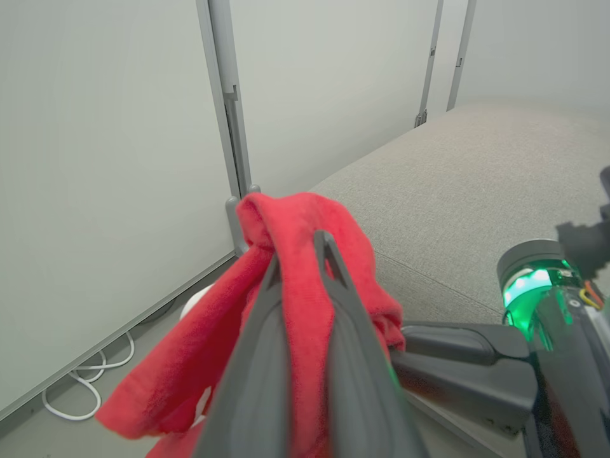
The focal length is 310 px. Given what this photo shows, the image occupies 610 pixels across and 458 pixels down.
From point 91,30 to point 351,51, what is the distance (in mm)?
718

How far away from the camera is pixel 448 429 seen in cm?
54.8

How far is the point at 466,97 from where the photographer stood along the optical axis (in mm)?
1306

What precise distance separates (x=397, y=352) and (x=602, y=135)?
1.002 m

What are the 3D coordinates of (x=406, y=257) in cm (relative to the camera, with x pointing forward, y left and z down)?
(44.1, -14.7, 4.1)

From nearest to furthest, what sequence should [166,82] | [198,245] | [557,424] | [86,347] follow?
1. [557,424]
2. [166,82]
3. [86,347]
4. [198,245]

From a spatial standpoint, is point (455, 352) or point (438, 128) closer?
point (455, 352)

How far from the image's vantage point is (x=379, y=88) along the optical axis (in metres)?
1.142

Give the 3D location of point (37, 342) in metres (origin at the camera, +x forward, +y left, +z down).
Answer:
(0.565, 0.488, 0.207)

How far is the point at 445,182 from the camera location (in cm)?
55.6

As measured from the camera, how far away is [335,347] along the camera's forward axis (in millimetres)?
67

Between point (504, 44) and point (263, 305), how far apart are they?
58.28 inches

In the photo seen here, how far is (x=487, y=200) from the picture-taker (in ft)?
1.638

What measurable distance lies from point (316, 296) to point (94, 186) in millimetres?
611

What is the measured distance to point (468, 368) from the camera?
117mm

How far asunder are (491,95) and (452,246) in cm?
112.4

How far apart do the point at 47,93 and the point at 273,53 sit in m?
0.472

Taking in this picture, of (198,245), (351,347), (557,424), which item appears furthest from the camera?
(198,245)

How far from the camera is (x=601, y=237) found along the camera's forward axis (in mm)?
79

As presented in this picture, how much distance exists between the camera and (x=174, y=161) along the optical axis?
647 millimetres

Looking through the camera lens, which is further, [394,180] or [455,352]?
[394,180]

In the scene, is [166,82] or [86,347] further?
[86,347]

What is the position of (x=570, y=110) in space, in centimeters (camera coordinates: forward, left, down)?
(96.1, -88.5, -39.4)
